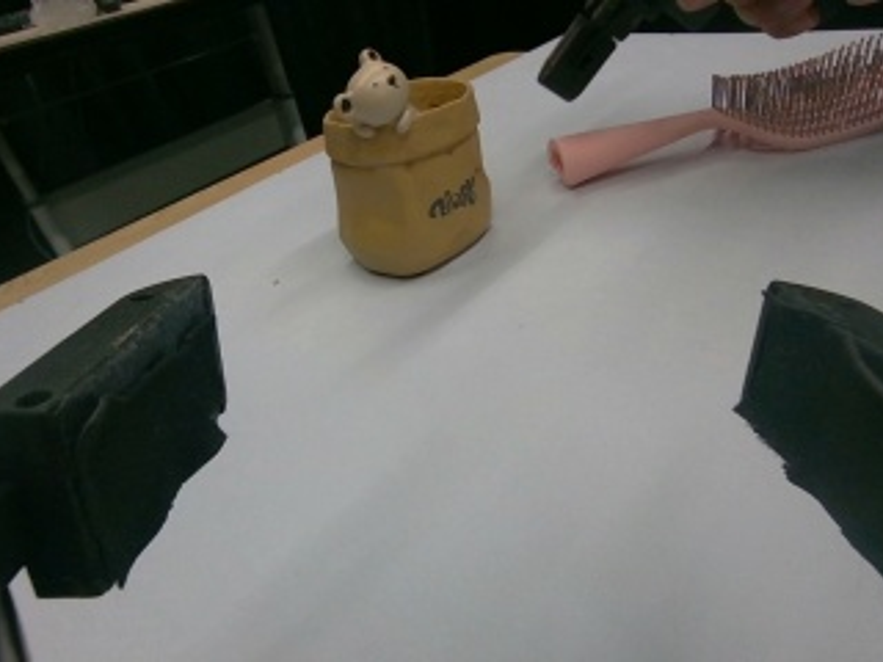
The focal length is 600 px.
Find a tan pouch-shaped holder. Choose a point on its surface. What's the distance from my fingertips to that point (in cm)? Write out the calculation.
Where the fingertips would meet: at (495, 341), depth ≈ 11.2 cm
Tan pouch-shaped holder: at (409, 175), depth ≈ 27.9 cm
Forward = object depth - fingertip depth = 27.9 - 11.2 = 16.7 cm
Right of the fingertips ≈ -2.5 cm
Down from the fingertips ≈ -7.5 cm
Straight-line distance = √(forward² + right² + down²) = √(16.7² + (-2.5)² + (-7.5)²) = 18.5 cm
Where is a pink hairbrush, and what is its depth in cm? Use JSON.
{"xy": [812, 103], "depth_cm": 36.2}
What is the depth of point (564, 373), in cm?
23.3
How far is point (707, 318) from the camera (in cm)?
24.6
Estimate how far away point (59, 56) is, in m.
0.99
